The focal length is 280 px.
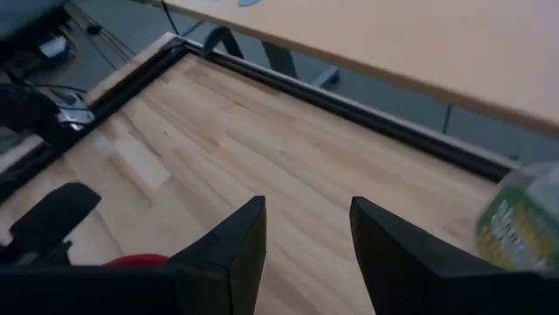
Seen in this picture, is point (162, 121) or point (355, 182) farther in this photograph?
point (162, 121)

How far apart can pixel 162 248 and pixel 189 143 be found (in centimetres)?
20.2

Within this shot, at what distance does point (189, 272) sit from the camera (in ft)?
0.130

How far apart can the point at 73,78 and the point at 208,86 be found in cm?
294.3

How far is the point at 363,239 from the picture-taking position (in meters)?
0.092

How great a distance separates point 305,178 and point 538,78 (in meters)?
0.334

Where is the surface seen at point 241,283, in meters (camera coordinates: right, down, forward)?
(-0.009, 0.030, 0.067)

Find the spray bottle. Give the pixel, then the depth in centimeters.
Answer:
(520, 218), 22.1 centimeters

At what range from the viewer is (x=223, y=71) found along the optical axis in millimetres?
659

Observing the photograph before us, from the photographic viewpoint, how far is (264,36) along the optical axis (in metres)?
0.647

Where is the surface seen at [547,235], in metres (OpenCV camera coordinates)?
(0.187, 0.054, 0.198)

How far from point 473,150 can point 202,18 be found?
2.507 feet

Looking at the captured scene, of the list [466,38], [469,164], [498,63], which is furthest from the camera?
[466,38]

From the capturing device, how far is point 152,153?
559 mm

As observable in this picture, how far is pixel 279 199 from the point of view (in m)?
0.415

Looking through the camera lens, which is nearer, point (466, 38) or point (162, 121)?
point (466, 38)

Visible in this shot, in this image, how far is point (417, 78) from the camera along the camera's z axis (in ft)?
1.401

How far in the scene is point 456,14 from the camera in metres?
0.485
